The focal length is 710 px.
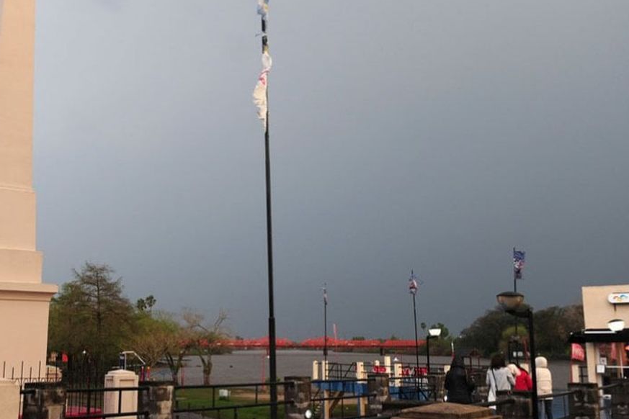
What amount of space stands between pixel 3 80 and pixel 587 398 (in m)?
14.9

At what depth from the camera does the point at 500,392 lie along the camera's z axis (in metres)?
14.5

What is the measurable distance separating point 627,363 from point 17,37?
106ft

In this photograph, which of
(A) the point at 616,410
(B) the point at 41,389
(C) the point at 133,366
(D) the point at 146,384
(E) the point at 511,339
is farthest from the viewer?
(C) the point at 133,366

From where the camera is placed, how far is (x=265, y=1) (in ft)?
81.9

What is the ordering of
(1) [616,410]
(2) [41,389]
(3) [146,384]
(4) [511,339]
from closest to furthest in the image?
(2) [41,389], (3) [146,384], (1) [616,410], (4) [511,339]

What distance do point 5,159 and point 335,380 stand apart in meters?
11.8

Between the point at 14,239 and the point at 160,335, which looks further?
the point at 160,335

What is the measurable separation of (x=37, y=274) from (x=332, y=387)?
2918cm

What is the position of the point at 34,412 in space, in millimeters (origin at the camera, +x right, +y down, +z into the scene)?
(-4534, 3301, 11233)

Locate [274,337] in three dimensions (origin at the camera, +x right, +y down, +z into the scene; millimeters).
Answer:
(-1134, 3469, 19447)

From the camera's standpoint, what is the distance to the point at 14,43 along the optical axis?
1420 centimetres

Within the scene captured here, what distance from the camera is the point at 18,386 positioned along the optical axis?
1085 cm

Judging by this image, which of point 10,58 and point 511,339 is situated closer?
point 10,58

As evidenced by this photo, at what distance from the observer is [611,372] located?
119 ft

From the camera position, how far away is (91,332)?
53.7 metres

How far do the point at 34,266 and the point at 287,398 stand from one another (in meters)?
7.29

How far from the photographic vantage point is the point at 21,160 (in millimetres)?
14122

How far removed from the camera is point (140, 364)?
60590 millimetres

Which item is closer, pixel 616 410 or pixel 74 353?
pixel 616 410

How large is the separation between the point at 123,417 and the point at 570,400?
35.1 ft

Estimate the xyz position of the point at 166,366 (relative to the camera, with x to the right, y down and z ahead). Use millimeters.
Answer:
(-16263, 17139, 77154)

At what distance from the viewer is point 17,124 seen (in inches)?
556
